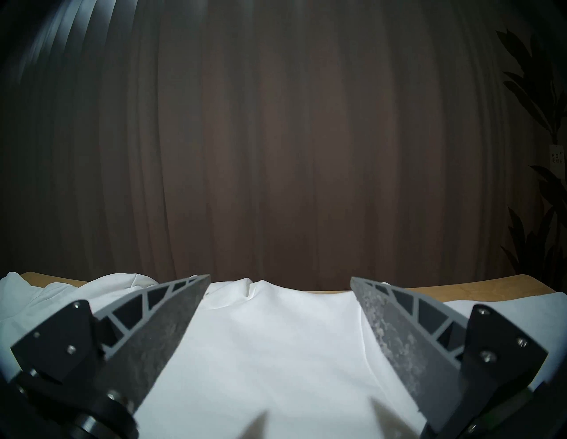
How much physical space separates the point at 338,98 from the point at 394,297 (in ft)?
3.018

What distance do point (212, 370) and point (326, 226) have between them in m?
0.785

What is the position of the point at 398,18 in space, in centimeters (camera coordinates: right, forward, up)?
(50.1, 71.6, 84.3)

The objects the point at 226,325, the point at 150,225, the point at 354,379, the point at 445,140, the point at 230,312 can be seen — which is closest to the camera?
the point at 354,379

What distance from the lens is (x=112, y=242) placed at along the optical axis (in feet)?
3.284

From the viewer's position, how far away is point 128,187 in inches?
37.33

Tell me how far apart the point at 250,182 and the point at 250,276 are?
0.432 m

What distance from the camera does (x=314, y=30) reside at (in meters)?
0.789

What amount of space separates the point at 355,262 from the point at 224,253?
589 millimetres

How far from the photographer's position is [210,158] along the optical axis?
0.915 metres

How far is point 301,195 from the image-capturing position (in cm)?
91.3

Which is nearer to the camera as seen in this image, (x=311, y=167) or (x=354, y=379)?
(x=354, y=379)

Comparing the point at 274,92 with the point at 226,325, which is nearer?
the point at 226,325

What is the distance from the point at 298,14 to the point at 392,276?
120.4cm

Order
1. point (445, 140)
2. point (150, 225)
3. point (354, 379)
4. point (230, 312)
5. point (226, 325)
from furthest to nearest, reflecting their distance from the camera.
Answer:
point (150, 225), point (445, 140), point (230, 312), point (226, 325), point (354, 379)

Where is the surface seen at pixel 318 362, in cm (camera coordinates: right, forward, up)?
(3.7, 19.5, -14.0)

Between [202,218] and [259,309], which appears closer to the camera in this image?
[259,309]

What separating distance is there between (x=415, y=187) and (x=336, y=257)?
438 mm

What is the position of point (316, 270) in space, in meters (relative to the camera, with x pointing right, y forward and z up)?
(0.165, 0.963, -0.239)

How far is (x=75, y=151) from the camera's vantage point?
3.116 feet

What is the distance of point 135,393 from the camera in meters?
0.053

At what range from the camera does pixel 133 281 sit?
33.9cm

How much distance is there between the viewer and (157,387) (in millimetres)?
166
